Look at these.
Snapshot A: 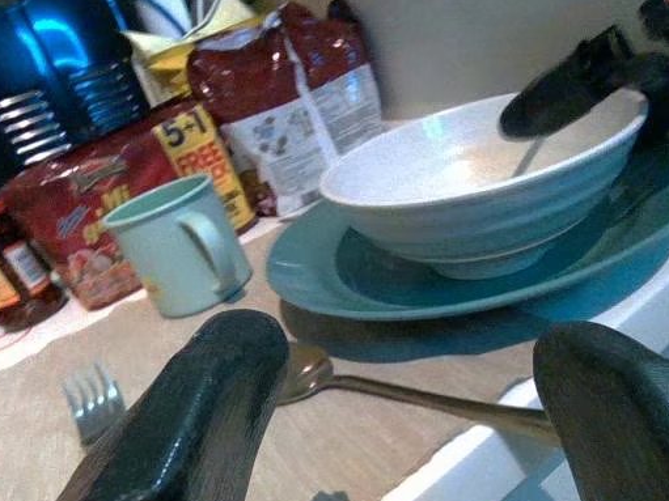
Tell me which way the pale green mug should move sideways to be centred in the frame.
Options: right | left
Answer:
right
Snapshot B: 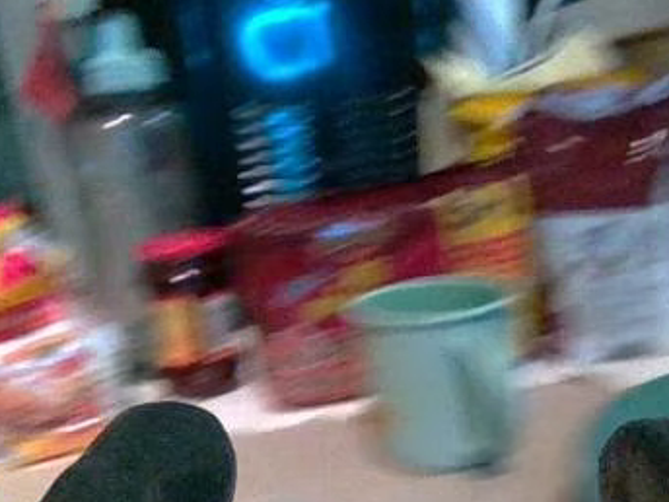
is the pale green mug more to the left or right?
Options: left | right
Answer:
right
